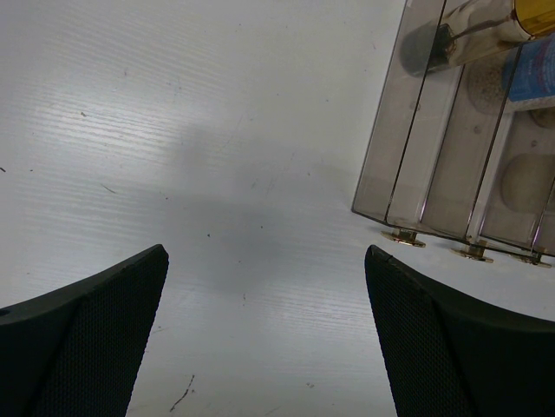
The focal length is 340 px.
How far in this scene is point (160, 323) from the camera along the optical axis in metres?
0.293

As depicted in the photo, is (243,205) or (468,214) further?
(468,214)

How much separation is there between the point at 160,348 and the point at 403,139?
0.293 meters

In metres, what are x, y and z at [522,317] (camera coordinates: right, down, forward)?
(0.054, 0.023, 0.074)

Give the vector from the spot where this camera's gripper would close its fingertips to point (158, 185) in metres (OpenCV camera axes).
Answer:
(-0.090, -0.038, 0.124)

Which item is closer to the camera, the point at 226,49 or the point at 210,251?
the point at 226,49

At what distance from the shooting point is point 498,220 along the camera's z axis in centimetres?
37.2

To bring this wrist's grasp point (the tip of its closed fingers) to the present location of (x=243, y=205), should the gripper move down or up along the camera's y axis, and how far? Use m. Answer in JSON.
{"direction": "up", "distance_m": 0.022}

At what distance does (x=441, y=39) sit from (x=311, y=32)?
104 millimetres

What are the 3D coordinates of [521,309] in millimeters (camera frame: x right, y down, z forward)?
(294, 118, 406)

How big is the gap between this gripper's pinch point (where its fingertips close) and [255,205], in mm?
150

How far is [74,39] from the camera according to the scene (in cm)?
24.1

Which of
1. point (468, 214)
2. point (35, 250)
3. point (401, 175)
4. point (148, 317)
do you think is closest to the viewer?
point (148, 317)

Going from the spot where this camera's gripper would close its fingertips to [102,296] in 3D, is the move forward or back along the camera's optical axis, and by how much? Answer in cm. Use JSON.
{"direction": "back", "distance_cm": 5.4}

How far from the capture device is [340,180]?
0.315 m

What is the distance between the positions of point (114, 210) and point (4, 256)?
0.084 m

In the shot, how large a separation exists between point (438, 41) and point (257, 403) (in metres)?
0.363

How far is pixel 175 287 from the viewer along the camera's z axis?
0.291 m

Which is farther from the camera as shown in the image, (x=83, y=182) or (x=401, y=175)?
(x=401, y=175)

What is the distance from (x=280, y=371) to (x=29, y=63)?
12.95 inches

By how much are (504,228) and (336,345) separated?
228 mm

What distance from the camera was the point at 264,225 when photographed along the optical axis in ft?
0.993

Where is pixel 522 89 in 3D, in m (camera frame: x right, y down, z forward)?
(0.207, -0.103, 0.285)

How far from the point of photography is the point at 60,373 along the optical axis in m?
0.078

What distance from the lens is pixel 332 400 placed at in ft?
1.168

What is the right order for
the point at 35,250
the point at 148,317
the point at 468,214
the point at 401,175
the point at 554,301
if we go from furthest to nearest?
the point at 554,301
the point at 468,214
the point at 401,175
the point at 35,250
the point at 148,317

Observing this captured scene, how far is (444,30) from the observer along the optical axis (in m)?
0.264
